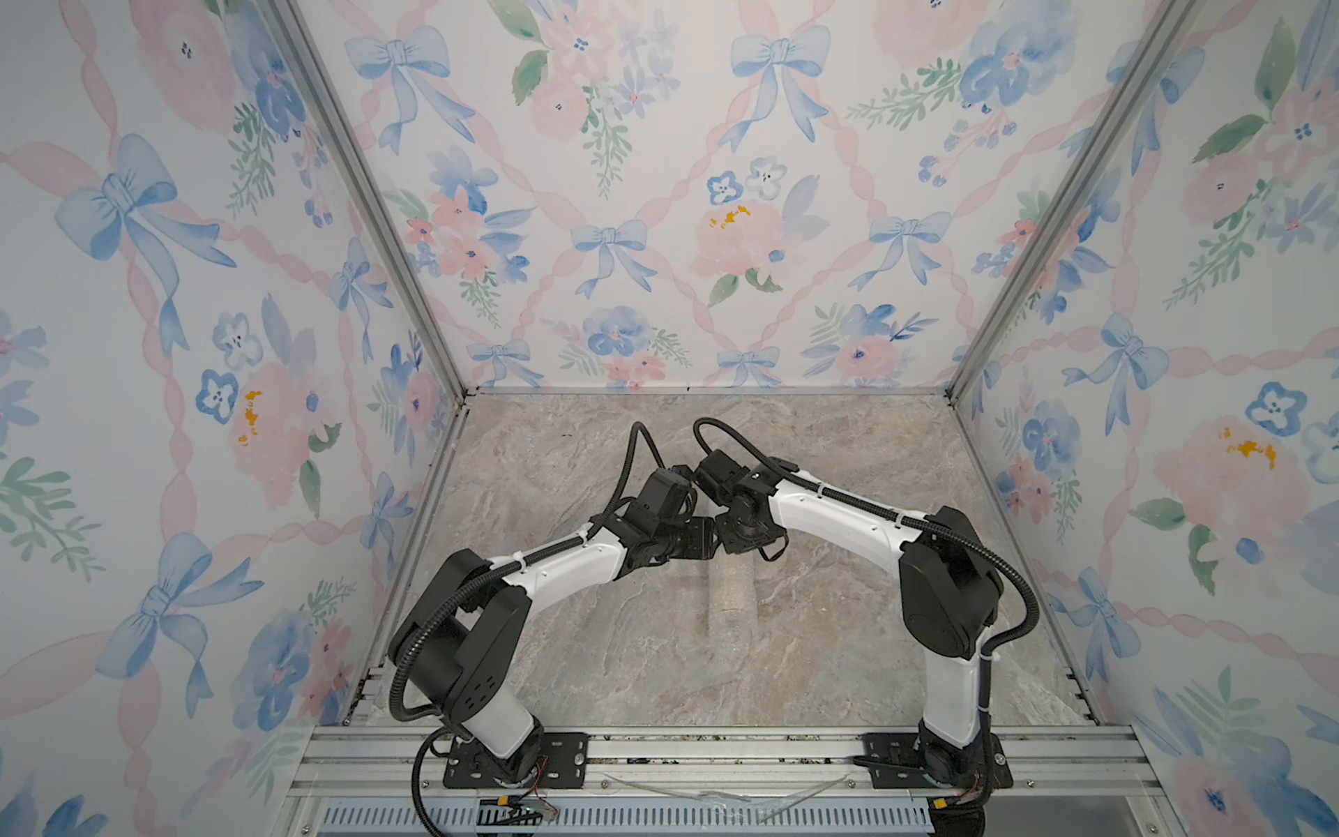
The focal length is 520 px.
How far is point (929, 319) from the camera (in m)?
1.110
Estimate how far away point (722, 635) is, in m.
0.813
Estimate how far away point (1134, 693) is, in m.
0.754
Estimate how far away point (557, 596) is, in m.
0.546
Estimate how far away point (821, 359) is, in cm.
119.9
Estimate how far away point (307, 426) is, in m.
0.758
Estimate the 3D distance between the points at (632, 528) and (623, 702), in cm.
31.4
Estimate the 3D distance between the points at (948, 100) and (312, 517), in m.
1.148
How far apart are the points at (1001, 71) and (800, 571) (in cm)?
84.2
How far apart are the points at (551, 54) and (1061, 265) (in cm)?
92.2
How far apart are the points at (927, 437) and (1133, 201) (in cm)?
52.0
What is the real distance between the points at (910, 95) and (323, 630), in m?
1.212
